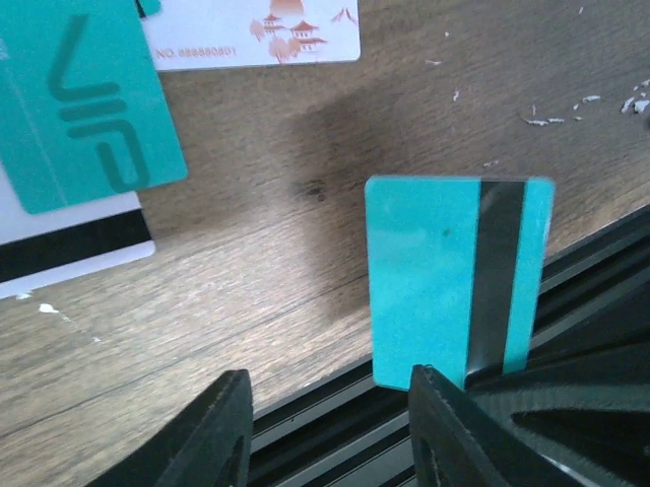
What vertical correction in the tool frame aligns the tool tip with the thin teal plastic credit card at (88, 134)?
Up 0.05 m.
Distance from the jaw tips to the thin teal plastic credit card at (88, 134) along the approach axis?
0.06 m.
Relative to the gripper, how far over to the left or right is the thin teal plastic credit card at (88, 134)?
Left 0.08 m.
